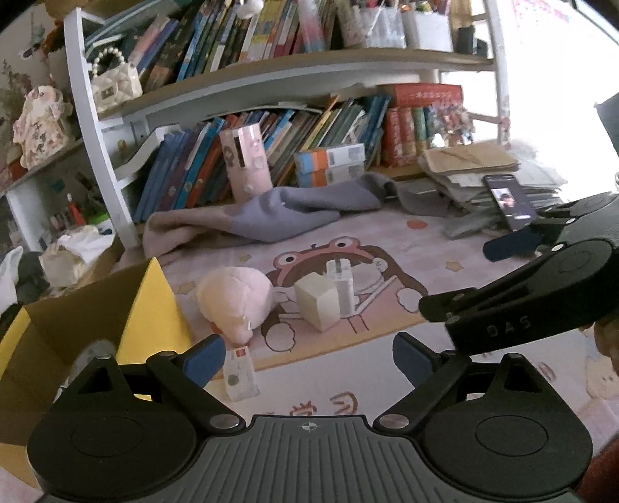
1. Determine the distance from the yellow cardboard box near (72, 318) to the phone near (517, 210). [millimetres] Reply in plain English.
The 3D distance between the yellow cardboard box near (72, 318) and the phone near (517, 210) comes to 683 millimeters.
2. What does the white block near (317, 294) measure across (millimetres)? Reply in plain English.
The white block near (317, 294) is approximately 48 millimeters in width.
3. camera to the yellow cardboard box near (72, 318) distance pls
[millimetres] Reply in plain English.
In this image, the depth of the yellow cardboard box near (72, 318) is roughly 272 millimeters.
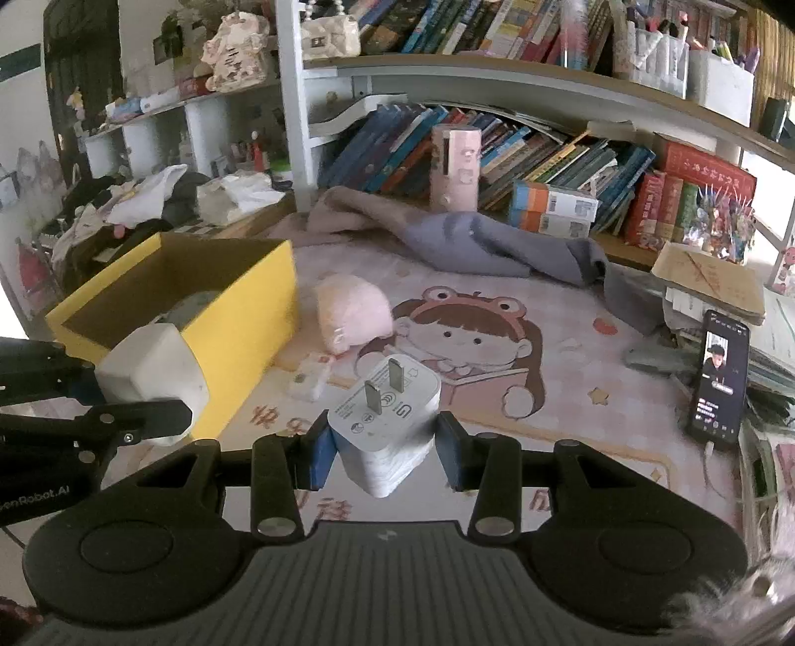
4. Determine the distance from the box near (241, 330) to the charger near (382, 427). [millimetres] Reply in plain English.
The 3D distance between the box near (241, 330) and the charger near (382, 427) comes to 273 millimeters.
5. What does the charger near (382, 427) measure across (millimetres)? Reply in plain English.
The charger near (382, 427) is approximately 46 millimeters in width.
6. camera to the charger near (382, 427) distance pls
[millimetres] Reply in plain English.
In this image, the depth of the charger near (382, 427) is roughly 118 millimeters.
